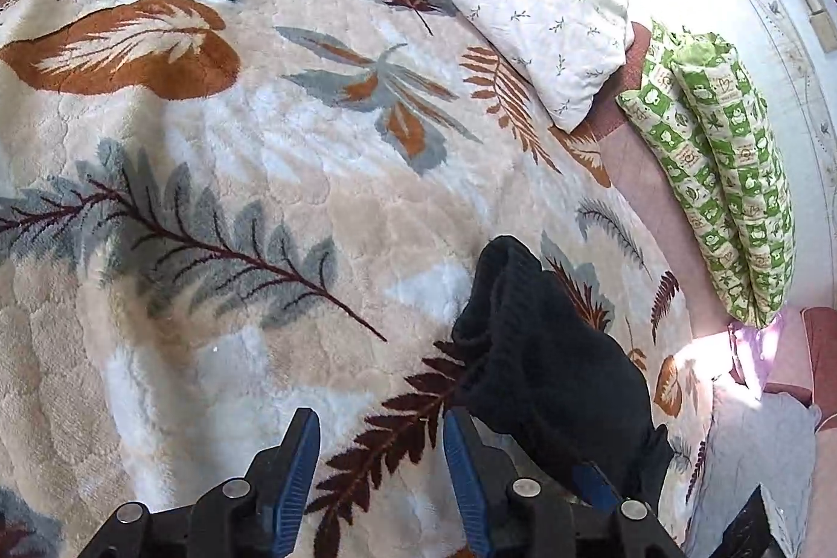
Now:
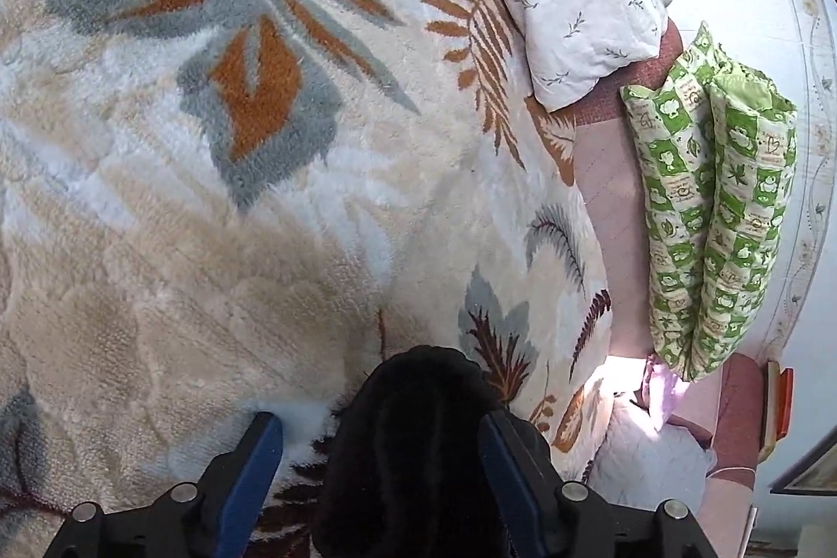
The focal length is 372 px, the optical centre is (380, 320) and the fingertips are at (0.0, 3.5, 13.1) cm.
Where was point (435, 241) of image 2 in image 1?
[511, 210]
